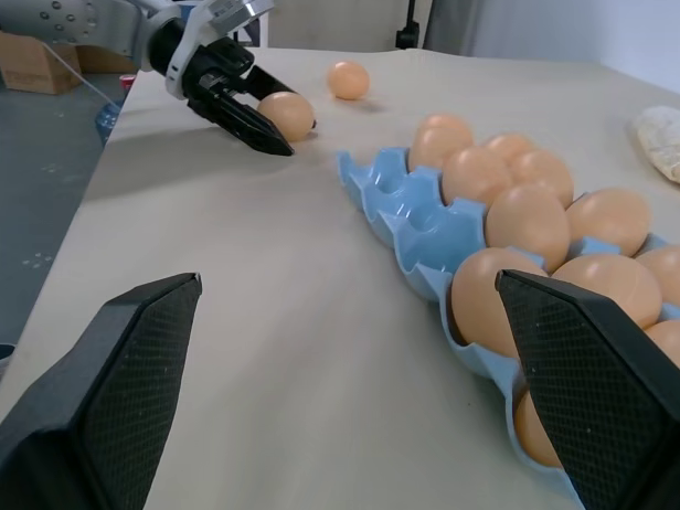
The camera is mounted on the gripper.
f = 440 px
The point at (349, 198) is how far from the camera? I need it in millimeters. Roughly 330 mm.
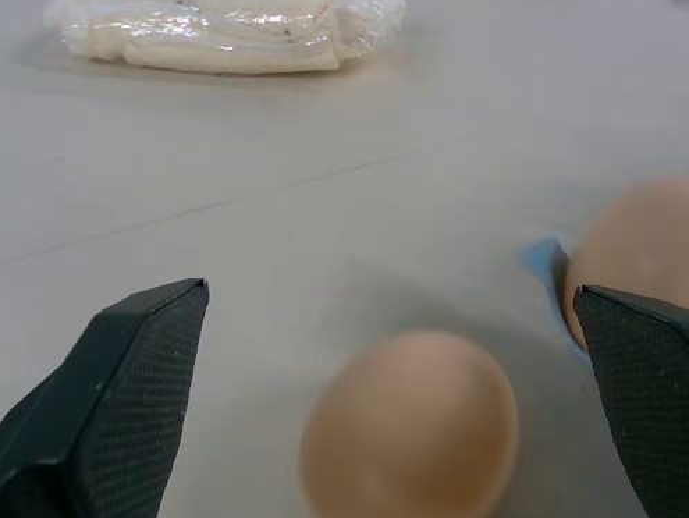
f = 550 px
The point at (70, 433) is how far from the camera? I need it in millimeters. Roughly 58 mm.
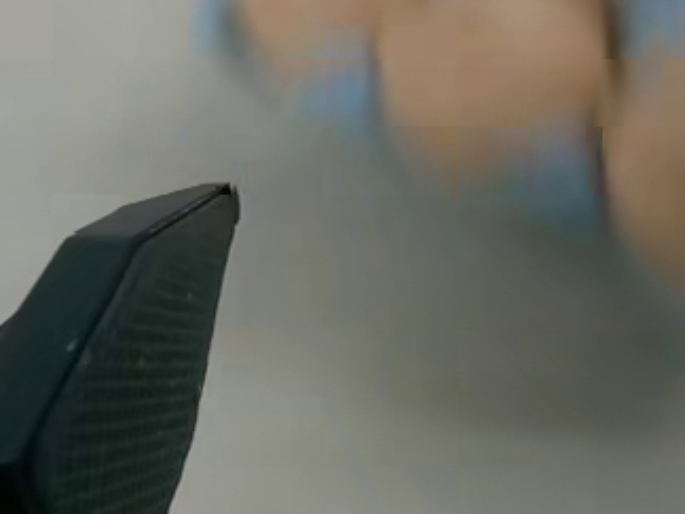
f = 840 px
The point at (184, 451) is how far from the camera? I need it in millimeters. Roughly 92 mm.
